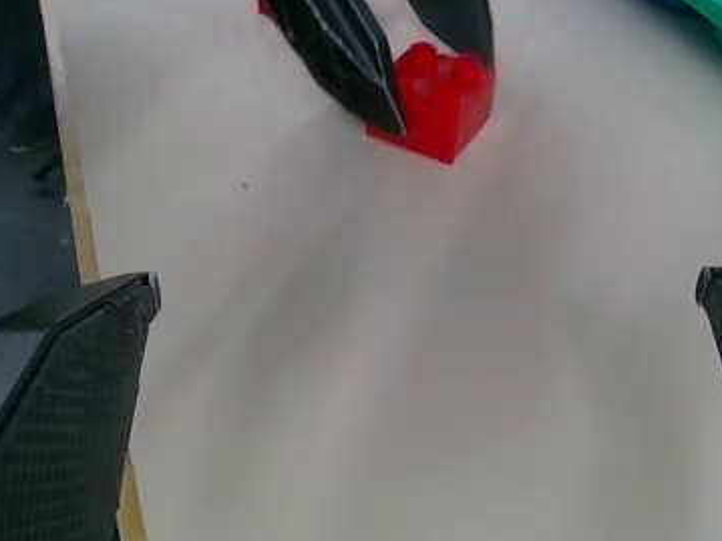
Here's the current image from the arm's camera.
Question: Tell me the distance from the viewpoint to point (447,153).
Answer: 244 mm

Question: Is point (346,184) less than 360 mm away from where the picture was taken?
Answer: yes

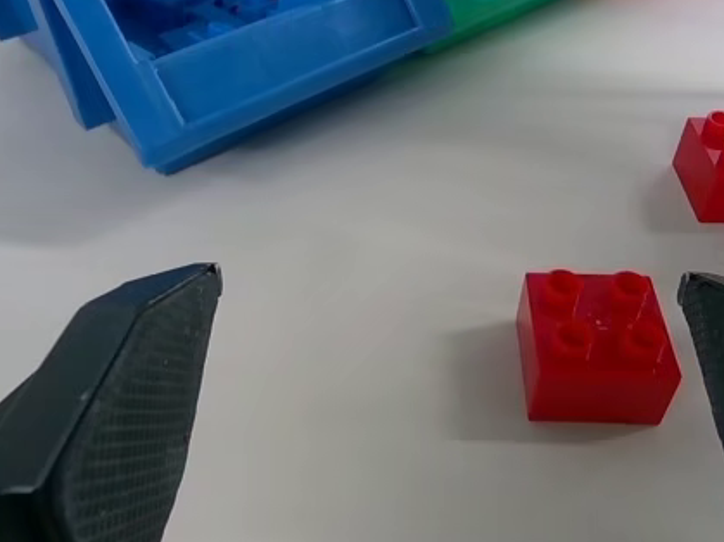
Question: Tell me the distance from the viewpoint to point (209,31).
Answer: 265 mm

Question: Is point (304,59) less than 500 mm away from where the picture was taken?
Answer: yes

